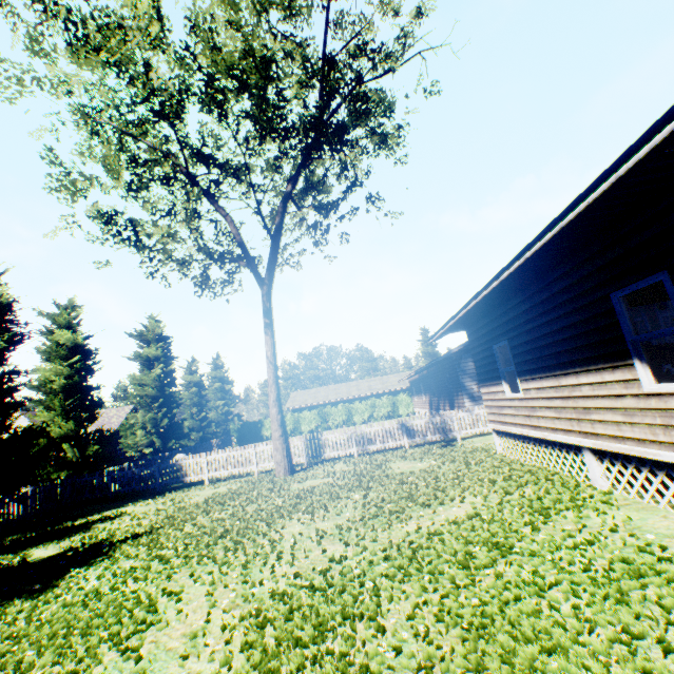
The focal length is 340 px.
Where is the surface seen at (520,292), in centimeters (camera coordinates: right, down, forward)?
(447, -108, 823)

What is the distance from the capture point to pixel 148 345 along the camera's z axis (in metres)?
31.4

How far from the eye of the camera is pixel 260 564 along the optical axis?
5.96 m

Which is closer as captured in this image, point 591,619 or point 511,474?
point 591,619

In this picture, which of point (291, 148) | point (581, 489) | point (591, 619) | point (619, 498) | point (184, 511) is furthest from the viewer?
point (291, 148)

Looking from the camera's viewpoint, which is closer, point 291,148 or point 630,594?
point 630,594

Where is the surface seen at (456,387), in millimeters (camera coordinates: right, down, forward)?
(7498, 3190, 21268)

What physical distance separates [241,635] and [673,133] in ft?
22.4

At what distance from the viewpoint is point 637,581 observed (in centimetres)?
370

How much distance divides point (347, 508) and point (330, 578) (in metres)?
3.22

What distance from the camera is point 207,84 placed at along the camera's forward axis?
1230cm

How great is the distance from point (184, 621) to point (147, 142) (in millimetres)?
17834

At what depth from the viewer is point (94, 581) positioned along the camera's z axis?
20.9 feet

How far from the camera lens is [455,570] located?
15.4 feet

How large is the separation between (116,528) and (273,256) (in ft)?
39.2

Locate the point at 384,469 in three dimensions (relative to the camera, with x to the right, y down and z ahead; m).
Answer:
(1.70, 4.76, 12.09)

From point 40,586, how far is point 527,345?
11.7 metres

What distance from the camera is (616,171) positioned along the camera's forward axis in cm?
355

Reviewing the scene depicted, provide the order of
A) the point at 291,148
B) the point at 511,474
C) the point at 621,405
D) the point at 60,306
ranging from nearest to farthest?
1. the point at 621,405
2. the point at 511,474
3. the point at 291,148
4. the point at 60,306

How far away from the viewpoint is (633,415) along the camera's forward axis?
5.49m

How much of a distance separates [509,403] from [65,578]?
37.6 feet

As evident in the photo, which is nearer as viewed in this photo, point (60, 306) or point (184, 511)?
point (184, 511)

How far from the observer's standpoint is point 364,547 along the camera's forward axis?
5.83m
